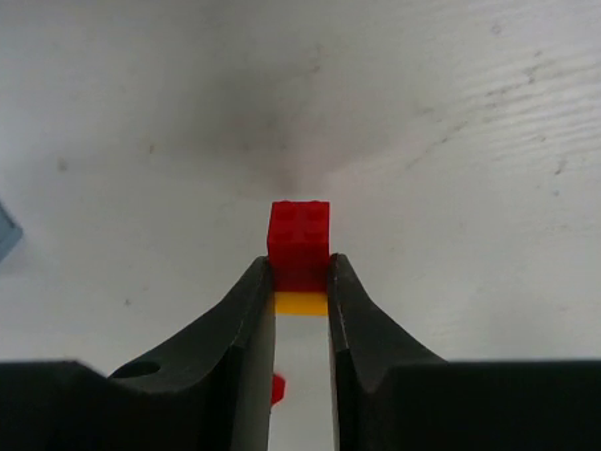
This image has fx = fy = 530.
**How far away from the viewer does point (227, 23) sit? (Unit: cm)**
14.7 cm

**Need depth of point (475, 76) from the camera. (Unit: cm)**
15.1 cm

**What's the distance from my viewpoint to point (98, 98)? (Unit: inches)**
6.5 in

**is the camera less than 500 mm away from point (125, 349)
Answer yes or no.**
Yes

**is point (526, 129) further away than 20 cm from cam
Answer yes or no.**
No

